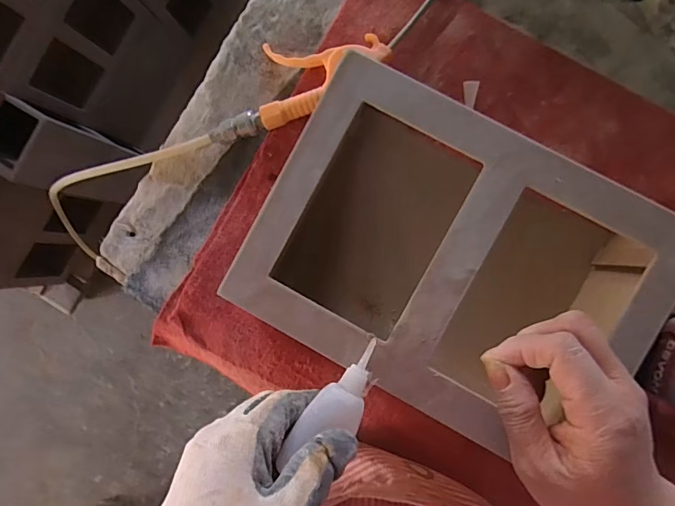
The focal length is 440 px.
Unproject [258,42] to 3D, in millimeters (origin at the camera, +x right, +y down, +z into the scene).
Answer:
(-81, -214, 449)

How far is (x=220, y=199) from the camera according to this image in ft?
1.470

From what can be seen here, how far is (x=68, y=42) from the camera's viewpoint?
80.7 cm

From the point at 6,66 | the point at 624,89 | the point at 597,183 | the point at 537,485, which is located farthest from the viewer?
the point at 6,66

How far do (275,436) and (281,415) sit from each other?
0.013 m

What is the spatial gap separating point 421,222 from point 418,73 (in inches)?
5.70

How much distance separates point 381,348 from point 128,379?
3.824ft

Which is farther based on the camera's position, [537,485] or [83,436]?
[83,436]

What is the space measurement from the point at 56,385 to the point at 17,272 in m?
0.419

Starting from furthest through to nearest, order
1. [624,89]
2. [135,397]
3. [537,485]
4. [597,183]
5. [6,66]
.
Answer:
[135,397] > [6,66] > [624,89] > [597,183] > [537,485]

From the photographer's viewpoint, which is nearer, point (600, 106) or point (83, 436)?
point (600, 106)

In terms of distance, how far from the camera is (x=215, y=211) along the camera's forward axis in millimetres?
447

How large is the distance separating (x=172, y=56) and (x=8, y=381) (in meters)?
1.004

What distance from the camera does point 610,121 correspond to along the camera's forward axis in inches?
15.95

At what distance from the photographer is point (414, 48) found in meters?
0.421

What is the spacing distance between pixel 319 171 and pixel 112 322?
1.138 meters

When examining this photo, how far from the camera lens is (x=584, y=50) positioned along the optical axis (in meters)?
0.415

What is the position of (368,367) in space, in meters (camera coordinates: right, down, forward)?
(0.022, 0.078, 0.300)

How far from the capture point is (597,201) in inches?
11.48

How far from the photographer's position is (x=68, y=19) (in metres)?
0.785

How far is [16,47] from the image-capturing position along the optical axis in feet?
2.400

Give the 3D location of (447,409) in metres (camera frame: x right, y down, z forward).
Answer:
(0.075, 0.107, 0.298)
